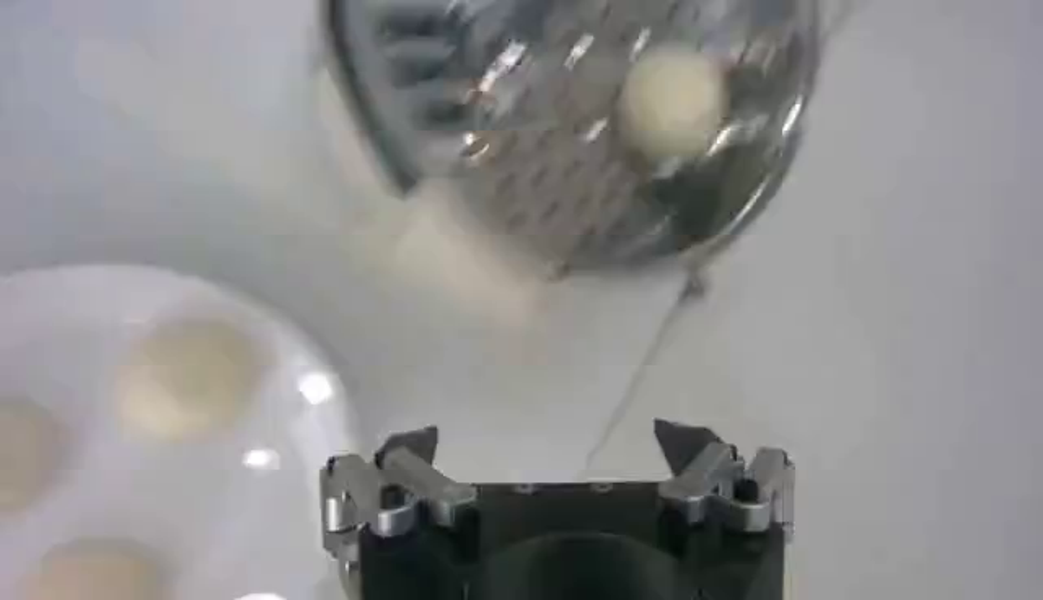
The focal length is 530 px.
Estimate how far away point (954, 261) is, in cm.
74.7
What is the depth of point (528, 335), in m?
0.506
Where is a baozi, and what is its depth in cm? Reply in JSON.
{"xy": [672, 95], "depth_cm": 33.4}
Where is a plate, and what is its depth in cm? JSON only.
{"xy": [96, 308], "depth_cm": 33.9}
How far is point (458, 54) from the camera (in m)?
0.302
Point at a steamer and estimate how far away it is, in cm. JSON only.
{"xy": [538, 149], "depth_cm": 33.3}
